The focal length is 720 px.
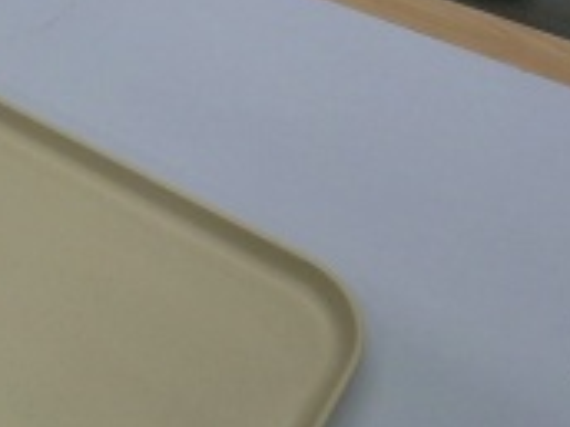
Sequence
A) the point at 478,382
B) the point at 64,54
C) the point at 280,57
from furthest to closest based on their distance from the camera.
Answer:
the point at 280,57
the point at 64,54
the point at 478,382

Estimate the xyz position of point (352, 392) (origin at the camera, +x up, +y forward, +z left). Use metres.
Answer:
(-0.061, 0.254, -0.022)

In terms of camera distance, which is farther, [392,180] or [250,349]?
[392,180]

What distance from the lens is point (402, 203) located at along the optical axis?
1.074 feet

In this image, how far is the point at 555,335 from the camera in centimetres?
28.9

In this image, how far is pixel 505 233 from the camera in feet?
1.067

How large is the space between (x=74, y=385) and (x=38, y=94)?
0.163 m

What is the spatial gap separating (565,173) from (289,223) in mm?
144

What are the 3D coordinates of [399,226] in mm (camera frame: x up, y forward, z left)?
(-5, 317, -47)

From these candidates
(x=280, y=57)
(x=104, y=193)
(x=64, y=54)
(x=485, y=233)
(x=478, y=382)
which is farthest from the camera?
(x=280, y=57)

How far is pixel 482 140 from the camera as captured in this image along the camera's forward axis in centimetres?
37.1

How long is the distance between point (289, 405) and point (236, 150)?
131 mm

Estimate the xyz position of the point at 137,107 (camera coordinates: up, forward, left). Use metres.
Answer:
(0.052, 0.343, 0.072)

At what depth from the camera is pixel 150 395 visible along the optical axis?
236 millimetres

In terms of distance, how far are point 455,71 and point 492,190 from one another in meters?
0.097

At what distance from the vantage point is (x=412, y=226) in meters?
0.318

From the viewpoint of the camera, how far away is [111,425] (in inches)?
8.88

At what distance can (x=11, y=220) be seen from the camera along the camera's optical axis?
0.908 feet

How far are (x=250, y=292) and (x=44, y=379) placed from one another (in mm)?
82

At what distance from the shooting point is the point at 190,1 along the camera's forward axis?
1.385 ft

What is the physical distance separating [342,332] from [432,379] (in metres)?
0.034

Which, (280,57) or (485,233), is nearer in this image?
(485,233)

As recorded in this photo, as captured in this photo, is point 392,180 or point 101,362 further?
point 392,180
